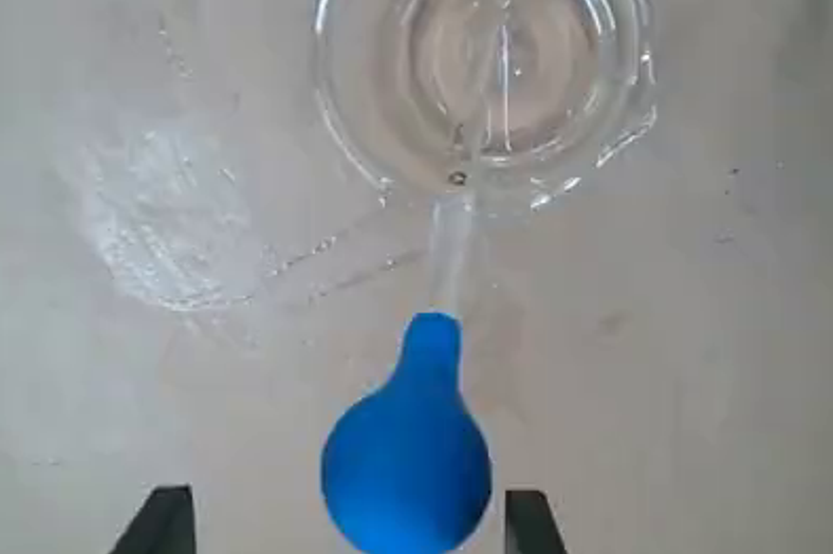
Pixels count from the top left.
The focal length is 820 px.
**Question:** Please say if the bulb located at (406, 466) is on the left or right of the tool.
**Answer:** Should be right.

